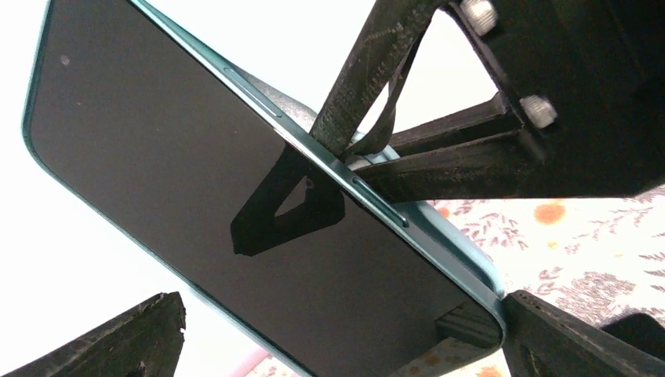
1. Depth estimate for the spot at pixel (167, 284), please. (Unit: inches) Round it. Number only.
18
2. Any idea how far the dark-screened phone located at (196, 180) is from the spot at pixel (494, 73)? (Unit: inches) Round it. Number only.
3
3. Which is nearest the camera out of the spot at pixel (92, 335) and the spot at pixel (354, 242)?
spot at pixel (92, 335)
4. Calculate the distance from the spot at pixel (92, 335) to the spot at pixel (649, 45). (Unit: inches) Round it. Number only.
4
